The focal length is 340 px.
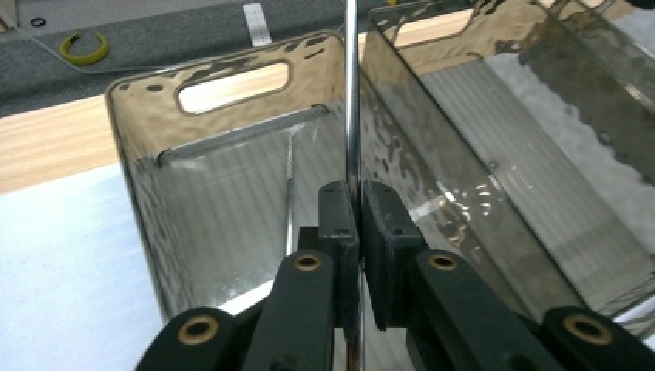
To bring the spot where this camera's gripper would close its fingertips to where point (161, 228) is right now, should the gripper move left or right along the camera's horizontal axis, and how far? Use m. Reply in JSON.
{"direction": "left", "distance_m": 0.107}

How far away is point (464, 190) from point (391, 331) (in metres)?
0.103

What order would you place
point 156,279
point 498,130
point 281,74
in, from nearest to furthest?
point 156,279 → point 281,74 → point 498,130

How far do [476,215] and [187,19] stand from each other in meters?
1.513

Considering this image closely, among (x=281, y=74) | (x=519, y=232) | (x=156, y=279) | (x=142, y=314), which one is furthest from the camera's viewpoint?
(x=281, y=74)

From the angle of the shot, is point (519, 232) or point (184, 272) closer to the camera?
point (519, 232)

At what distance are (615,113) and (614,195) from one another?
6.9cm

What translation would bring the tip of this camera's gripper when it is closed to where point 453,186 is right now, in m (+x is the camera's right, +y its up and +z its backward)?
(0.076, 0.007, -0.115)

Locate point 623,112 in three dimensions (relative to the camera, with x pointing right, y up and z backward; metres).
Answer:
(0.225, 0.056, -0.253)

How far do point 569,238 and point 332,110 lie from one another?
0.218 metres

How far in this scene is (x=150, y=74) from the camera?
0.208 meters

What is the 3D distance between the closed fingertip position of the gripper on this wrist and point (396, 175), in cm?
12.1

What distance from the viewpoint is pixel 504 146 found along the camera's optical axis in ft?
0.995

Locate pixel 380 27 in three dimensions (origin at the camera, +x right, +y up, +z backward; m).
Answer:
(0.044, 0.131, -0.277)

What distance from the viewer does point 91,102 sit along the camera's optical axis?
11.95 inches

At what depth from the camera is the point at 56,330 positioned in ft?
0.656

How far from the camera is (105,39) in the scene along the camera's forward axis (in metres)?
1.249

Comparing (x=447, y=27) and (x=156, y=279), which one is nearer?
(x=156, y=279)

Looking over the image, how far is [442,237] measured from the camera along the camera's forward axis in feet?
0.660

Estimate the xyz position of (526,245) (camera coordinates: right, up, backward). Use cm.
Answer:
(10.9, -3.3, -18.4)

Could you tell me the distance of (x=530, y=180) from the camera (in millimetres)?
288

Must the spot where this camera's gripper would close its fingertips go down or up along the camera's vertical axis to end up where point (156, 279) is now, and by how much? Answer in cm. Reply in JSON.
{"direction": "down", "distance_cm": 3.4}

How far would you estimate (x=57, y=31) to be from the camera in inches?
50.06

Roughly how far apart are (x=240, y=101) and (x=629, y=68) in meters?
0.324

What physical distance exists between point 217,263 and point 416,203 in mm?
139

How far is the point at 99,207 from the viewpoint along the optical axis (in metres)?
0.239
